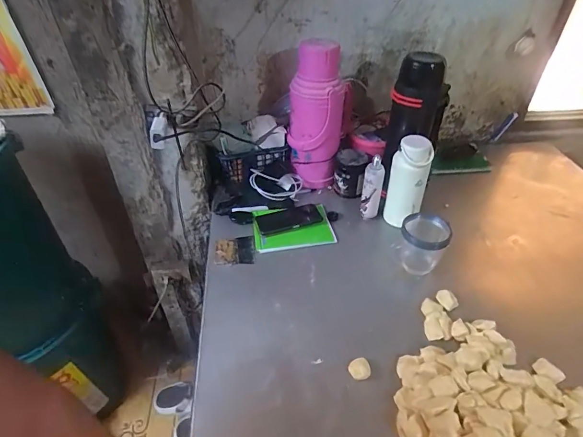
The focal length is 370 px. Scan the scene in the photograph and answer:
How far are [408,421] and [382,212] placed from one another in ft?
1.772

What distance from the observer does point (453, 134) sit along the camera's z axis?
1.315 metres

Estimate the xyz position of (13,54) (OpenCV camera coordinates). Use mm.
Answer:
(-811, -477, 1072)

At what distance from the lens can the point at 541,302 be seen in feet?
2.917

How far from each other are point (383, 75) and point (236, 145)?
0.537m

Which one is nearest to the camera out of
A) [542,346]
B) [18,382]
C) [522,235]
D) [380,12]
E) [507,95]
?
[18,382]

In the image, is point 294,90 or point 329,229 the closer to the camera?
point 329,229

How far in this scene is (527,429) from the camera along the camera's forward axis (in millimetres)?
540

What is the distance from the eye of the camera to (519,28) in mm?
1092

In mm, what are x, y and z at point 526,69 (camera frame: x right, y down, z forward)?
(751, -478, 1176)

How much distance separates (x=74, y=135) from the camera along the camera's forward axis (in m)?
1.245

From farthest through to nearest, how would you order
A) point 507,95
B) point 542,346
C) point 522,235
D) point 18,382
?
point 507,95 → point 522,235 → point 542,346 → point 18,382

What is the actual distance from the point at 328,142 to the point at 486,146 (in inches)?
26.91

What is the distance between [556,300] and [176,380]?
1.372 meters

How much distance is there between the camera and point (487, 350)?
2.161 ft

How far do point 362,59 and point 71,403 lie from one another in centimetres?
107.7

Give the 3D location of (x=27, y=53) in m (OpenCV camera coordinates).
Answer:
(-0.758, -0.472, 1.054)

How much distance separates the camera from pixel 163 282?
4.285 ft

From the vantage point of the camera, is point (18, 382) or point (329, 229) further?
point (329, 229)

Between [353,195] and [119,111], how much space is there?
67.0cm

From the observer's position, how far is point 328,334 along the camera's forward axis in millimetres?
798

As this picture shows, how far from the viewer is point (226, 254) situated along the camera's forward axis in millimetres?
923

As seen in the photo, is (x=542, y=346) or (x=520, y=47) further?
(x=520, y=47)
